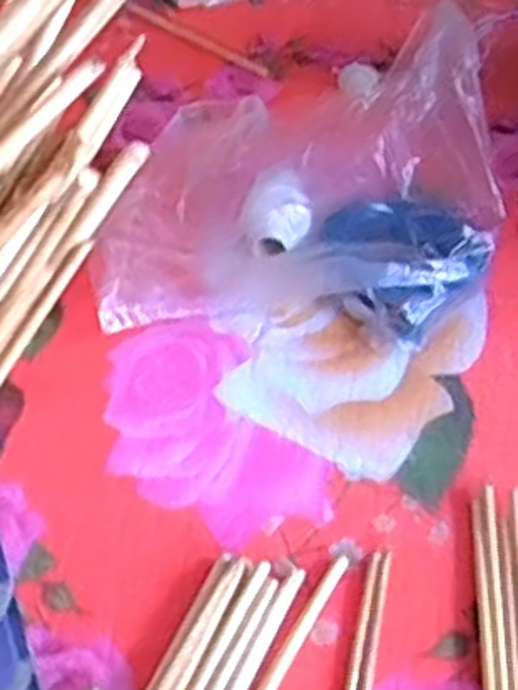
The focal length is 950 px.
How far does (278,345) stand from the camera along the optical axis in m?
0.808

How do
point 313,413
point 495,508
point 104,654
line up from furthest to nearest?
point 313,413 > point 495,508 > point 104,654

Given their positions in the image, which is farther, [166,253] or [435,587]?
[166,253]

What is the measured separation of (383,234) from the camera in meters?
0.813

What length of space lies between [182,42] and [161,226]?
349 mm

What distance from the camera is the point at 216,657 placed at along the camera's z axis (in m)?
0.607

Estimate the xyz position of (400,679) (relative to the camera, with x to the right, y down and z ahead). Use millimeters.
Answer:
(89, 208, 606)

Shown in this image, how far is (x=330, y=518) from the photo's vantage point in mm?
689

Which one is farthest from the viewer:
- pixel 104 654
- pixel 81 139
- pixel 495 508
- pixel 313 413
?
pixel 313 413

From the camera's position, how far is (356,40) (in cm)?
118.2

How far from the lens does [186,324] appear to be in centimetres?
80.4

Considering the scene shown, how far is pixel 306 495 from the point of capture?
700mm

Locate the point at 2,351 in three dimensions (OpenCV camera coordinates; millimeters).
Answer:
(-100, 2, 371)

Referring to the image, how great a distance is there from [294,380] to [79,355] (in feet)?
0.588

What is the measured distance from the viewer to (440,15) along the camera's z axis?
0.816 metres

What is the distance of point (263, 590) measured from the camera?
0.637 m

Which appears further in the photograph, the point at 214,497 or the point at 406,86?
the point at 406,86

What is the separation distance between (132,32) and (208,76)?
0.130m

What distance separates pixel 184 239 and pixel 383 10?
0.567m

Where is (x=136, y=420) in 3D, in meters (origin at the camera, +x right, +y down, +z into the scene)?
(-0.095, 0.058, 0.743)

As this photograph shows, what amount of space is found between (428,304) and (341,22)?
582 millimetres

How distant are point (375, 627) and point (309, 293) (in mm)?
295

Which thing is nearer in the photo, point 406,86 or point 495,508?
point 495,508
